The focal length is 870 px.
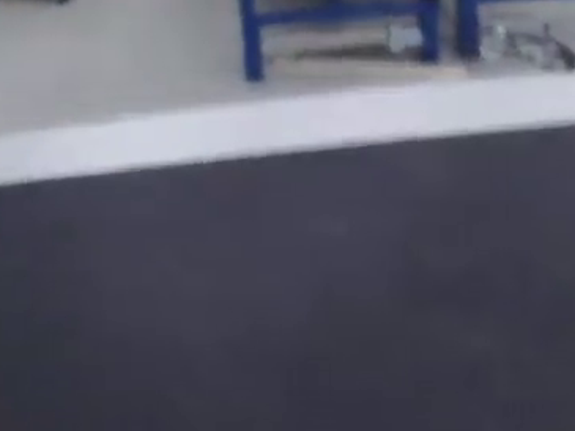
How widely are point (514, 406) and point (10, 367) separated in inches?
15.38

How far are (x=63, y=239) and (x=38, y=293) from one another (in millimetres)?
91

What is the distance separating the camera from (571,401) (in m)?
0.592

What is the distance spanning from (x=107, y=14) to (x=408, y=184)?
12.397ft

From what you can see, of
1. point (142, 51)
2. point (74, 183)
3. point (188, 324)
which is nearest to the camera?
point (188, 324)

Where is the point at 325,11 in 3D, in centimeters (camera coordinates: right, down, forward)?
(15.3, -83.3, 348.1)

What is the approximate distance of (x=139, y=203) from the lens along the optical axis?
88.0 cm

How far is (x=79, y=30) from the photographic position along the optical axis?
419.5 cm

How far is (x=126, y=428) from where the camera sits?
23.50 inches

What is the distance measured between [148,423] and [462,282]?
29.5 cm

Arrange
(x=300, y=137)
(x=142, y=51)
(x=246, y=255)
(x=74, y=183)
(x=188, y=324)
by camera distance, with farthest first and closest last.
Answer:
(x=142, y=51), (x=300, y=137), (x=74, y=183), (x=246, y=255), (x=188, y=324)

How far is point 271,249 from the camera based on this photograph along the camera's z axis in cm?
79.0

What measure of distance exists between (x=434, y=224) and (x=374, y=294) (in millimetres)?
127

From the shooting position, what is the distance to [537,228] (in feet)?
2.616

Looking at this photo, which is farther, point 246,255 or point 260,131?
point 260,131

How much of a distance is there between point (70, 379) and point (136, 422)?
76 millimetres

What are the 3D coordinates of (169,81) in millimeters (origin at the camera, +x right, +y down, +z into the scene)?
(-485, -551, 3515)

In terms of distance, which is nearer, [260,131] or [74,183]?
[74,183]

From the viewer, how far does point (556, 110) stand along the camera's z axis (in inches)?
40.73

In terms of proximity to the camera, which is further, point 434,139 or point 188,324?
point 434,139

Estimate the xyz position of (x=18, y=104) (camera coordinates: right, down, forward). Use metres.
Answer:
(-1.120, -0.459, 3.437)

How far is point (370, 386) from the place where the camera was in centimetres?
62.6

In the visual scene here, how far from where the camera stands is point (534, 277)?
73.0cm
